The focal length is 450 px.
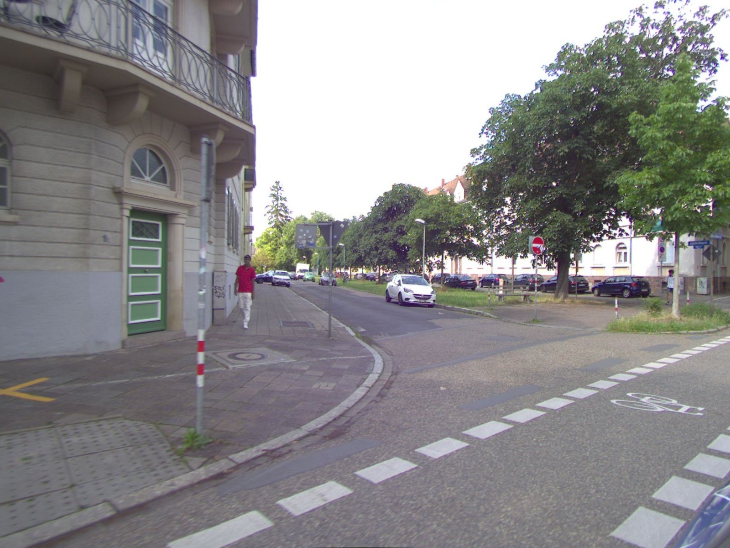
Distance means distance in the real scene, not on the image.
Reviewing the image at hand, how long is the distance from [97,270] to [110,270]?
0.85 feet

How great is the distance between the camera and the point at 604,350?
879cm

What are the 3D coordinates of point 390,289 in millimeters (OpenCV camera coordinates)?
(1346, 783, 23448)

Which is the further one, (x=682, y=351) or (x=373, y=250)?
(x=373, y=250)

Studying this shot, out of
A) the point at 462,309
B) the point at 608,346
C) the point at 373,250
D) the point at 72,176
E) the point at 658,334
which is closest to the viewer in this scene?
the point at 72,176

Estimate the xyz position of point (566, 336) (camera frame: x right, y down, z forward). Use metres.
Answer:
(4.89, 1.44, 10.98)

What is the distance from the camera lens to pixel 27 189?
22.7 feet

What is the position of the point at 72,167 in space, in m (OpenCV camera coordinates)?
(-4.72, -1.65, 7.29)

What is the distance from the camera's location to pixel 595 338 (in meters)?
10.5

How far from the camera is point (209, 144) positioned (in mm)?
4372

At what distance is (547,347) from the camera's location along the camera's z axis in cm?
937

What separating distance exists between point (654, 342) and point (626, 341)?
0.54 m

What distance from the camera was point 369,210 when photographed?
49080mm

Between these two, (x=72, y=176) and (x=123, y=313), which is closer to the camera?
(x=72, y=176)

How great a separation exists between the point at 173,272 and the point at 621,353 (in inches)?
350

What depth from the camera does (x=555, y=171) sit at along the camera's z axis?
21121mm

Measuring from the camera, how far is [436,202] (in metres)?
32.0

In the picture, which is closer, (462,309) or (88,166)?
(88,166)

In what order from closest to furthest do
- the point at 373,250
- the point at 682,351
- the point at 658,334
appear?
the point at 682,351, the point at 658,334, the point at 373,250

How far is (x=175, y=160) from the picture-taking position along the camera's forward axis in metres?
9.21

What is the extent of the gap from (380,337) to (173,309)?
4826 mm

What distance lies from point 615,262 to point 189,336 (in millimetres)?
34933

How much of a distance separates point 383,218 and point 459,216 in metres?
12.2
